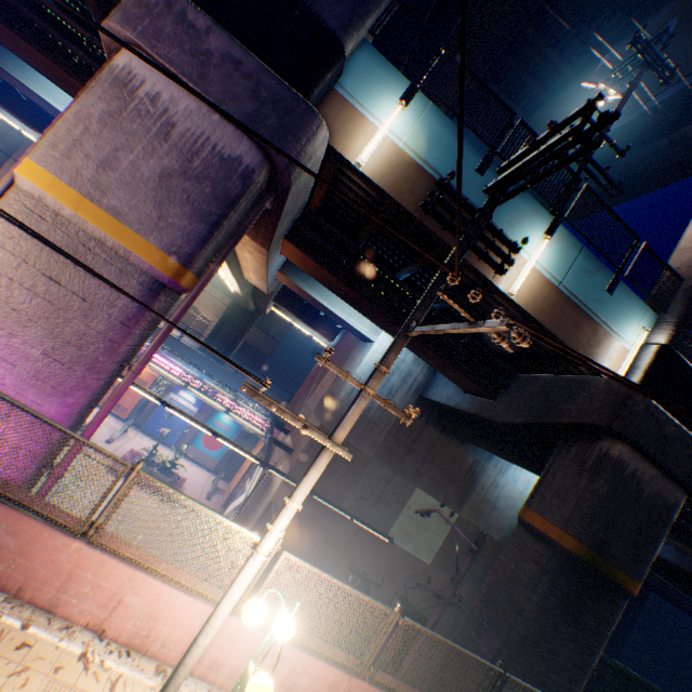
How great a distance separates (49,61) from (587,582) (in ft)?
66.5

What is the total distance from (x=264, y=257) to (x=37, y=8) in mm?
8896

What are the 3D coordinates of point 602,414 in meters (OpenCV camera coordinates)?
(6.75, 1.80, 9.09)

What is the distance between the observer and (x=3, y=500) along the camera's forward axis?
461 cm

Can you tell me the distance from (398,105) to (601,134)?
6.64 meters

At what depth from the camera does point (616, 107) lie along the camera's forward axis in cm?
1049

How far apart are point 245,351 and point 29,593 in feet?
169

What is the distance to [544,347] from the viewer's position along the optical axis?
10.8m

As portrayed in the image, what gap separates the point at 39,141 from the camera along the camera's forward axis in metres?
6.42

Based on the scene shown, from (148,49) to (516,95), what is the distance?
22.9m

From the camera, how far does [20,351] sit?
608cm

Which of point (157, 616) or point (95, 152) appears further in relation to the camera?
point (95, 152)

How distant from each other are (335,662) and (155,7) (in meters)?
11.9

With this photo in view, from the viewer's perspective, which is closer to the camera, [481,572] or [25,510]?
[25,510]

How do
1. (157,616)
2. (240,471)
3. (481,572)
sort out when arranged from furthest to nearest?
(240,471)
(481,572)
(157,616)

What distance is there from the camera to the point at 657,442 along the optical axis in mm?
9180

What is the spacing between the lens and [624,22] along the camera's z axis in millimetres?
15742

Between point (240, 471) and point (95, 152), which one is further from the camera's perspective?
point (240, 471)

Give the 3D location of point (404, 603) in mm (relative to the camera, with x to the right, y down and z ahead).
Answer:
(1578, 6906, 9266)

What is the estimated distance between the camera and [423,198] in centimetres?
848

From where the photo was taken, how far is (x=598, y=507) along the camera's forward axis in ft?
29.1

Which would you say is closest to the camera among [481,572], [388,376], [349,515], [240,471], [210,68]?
[210,68]

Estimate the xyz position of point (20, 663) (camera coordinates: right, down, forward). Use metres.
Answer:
(-3.90, 3.80, 4.14)
